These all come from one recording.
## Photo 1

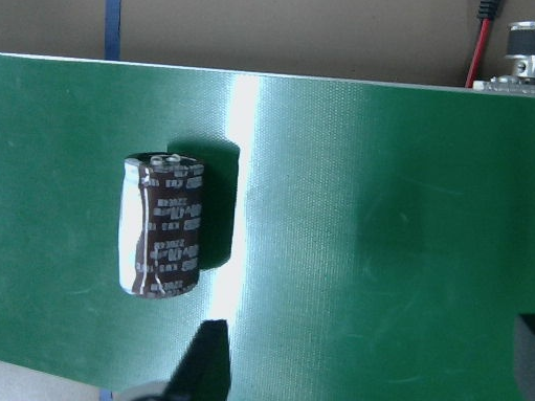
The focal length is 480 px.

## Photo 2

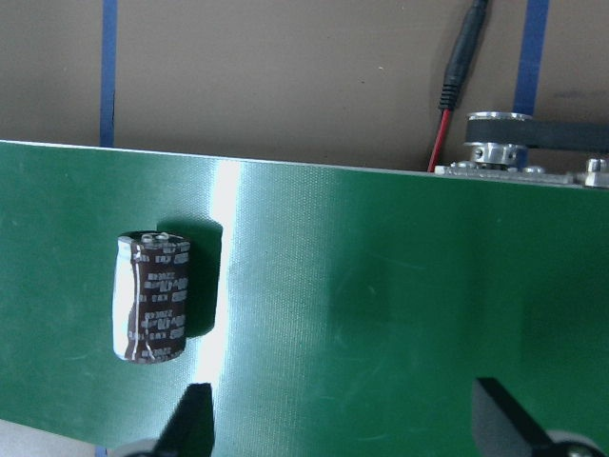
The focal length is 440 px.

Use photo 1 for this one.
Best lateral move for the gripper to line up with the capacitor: left.
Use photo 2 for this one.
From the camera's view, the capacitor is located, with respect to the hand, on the left.
